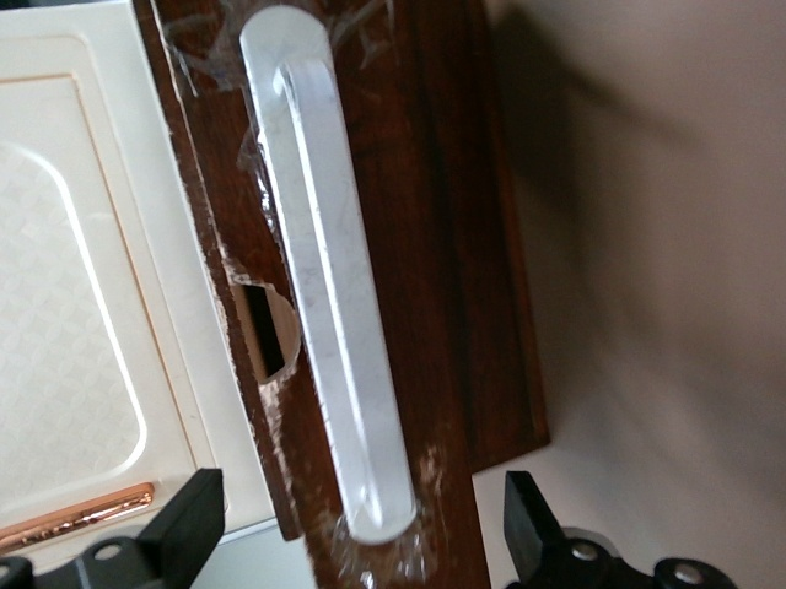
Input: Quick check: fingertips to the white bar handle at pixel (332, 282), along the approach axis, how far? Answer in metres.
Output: 0.013 metres
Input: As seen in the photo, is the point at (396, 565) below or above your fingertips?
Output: below
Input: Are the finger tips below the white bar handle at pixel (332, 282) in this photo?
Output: yes
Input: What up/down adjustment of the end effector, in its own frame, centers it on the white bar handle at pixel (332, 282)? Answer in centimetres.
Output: 5.8 centimetres up
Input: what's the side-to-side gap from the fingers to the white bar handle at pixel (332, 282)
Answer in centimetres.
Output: 1.0 centimetres left
